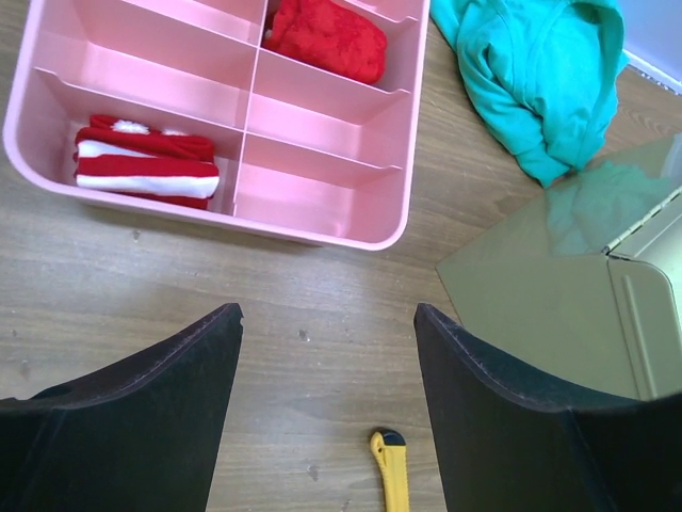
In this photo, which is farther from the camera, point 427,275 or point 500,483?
point 427,275

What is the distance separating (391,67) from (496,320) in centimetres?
23.3

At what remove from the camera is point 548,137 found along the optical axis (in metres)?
0.443

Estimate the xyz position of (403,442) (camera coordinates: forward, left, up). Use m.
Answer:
(0.368, -0.053, -0.160)

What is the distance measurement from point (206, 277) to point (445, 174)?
0.250 meters

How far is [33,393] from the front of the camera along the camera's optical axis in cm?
27.4

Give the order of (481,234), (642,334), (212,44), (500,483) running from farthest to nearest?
(481,234) > (212,44) > (642,334) > (500,483)

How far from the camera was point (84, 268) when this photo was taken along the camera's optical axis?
11.39 inches

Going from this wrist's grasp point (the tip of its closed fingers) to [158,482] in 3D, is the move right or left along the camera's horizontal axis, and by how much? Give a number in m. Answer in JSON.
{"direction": "left", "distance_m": 0.032}

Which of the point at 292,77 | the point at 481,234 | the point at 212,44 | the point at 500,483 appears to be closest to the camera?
the point at 500,483

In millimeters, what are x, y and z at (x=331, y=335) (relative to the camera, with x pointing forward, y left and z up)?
(360, 10, -64)

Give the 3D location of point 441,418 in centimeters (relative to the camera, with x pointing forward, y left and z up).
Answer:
(11.2, -2.6, -4.3)

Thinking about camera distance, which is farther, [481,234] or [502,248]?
[481,234]

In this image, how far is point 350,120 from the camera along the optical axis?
36.7 centimetres

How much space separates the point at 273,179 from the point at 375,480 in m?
0.278

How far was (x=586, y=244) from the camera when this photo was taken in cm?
27.5

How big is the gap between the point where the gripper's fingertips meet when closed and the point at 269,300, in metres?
0.199

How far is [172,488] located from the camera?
3.60 inches

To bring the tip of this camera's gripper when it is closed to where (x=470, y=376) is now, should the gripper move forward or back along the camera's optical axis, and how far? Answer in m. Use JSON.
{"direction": "back", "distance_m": 0.063}

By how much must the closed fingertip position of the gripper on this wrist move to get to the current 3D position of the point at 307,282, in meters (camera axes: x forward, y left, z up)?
(0.205, 0.024, 0.001)

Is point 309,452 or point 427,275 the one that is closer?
point 309,452

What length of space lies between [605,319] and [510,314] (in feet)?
0.273

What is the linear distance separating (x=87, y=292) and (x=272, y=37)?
21.7 cm

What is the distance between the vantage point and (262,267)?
33.9 cm

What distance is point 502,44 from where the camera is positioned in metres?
0.380

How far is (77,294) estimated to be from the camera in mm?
287

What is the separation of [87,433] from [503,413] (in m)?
0.065
